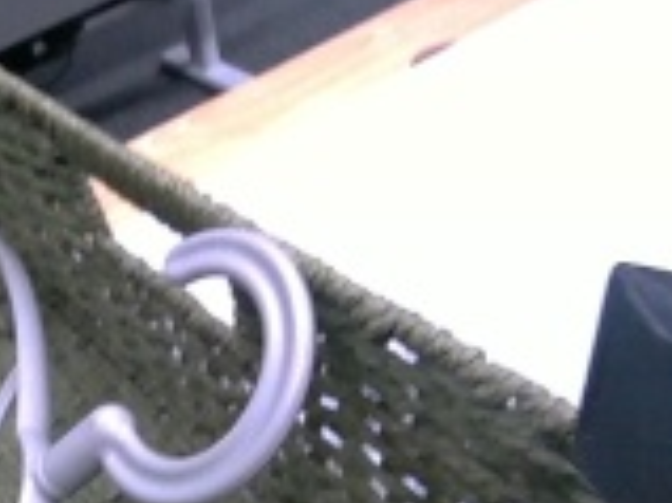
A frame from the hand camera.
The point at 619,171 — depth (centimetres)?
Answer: 43.9 centimetres
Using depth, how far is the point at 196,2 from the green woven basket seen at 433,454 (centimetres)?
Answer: 177.3 centimetres
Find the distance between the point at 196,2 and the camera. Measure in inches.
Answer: 73.2 inches
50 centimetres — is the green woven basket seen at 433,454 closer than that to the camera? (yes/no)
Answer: yes
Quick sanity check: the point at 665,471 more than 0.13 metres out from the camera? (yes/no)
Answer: no
